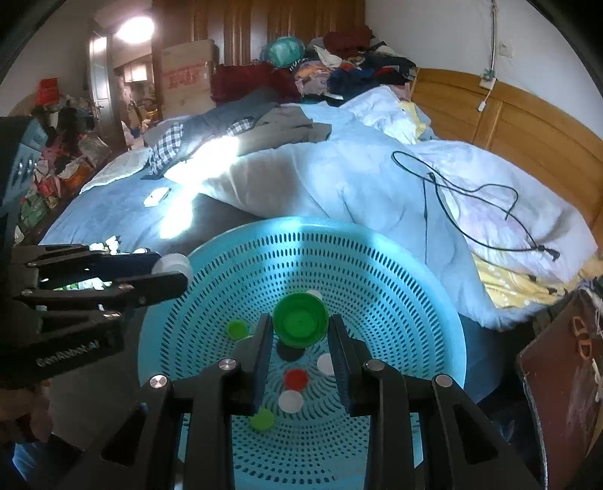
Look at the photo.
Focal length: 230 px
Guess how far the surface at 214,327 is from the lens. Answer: 0.317m
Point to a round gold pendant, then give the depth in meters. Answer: not in the image
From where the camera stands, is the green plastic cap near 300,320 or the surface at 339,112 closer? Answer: the green plastic cap near 300,320
